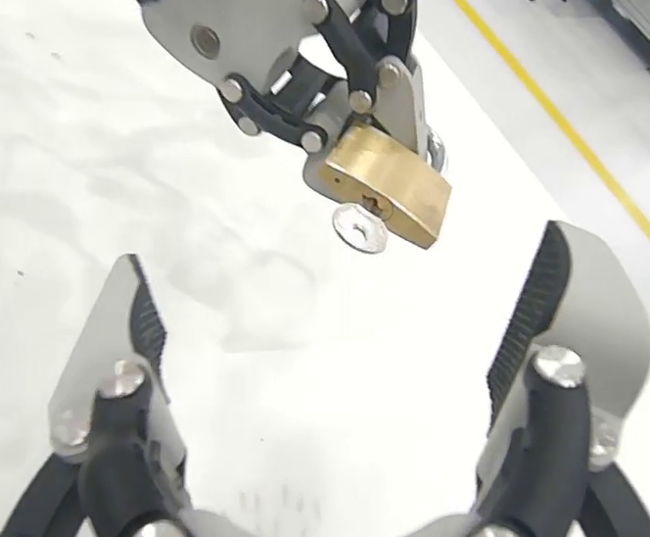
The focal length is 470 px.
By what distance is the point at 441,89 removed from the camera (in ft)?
1.431

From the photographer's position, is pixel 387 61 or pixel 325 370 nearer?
pixel 387 61

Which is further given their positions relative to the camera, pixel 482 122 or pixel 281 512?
pixel 482 122

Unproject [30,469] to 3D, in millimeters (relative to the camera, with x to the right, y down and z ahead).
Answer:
(-132, 91, 204)

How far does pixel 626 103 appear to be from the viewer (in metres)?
2.281

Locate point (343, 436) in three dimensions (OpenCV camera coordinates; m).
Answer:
(0.012, 0.091, 0.258)

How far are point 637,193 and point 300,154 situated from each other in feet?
6.903

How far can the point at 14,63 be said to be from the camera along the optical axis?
286mm

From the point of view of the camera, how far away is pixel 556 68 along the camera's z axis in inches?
85.93

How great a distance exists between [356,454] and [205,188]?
184mm

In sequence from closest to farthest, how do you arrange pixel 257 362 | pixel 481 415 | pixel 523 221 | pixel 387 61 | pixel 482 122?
1. pixel 387 61
2. pixel 257 362
3. pixel 481 415
4. pixel 523 221
5. pixel 482 122

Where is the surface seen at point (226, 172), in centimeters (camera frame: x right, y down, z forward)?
(-6.3, -6.4, 30.8)

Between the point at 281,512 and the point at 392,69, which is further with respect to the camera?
the point at 281,512

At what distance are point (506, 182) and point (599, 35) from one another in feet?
9.394

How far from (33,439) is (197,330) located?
0.092 metres

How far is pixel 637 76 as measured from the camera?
249.4 centimetres

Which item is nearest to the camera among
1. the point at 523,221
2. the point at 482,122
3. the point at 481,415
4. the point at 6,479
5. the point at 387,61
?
the point at 387,61

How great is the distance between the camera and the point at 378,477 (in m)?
0.256

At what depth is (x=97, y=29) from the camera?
321 millimetres

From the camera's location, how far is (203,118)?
321 mm

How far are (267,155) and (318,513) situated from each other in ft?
0.740

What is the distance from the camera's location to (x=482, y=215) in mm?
379

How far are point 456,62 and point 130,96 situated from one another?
186.3 cm
